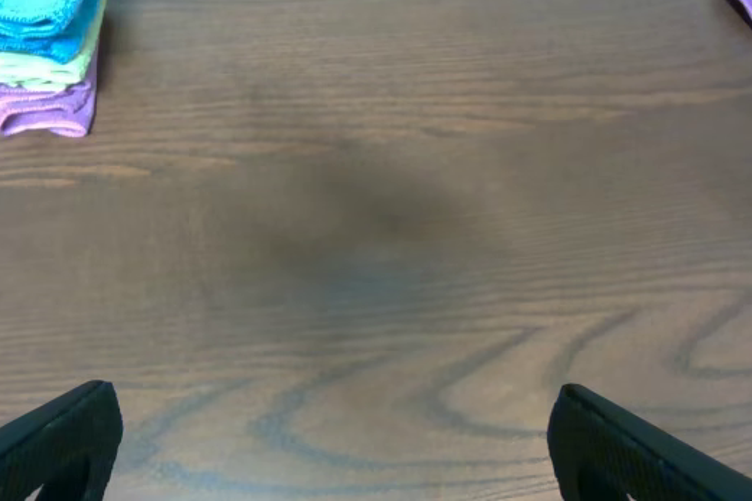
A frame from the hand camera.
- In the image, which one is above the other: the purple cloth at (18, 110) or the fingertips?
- The purple cloth at (18, 110) appears above the fingertips in the image.
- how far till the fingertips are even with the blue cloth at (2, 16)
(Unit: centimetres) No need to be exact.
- The blue cloth at (2, 16) is 30 cm ahead.
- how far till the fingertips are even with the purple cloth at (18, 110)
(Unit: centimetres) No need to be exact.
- The purple cloth at (18, 110) is 32 cm ahead.
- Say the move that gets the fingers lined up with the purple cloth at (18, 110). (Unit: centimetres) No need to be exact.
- That's 26 cm to the left and 0 cm up.
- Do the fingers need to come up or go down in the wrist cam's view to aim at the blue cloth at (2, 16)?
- Up, as the camera sees it.
